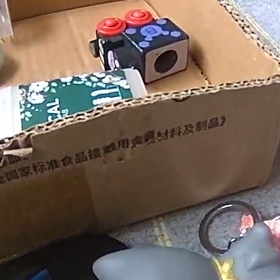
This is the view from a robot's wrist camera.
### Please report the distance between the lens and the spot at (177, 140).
16.6 centimeters

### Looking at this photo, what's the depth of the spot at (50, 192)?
16.3 centimeters

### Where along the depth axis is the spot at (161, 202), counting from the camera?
19.4 centimeters

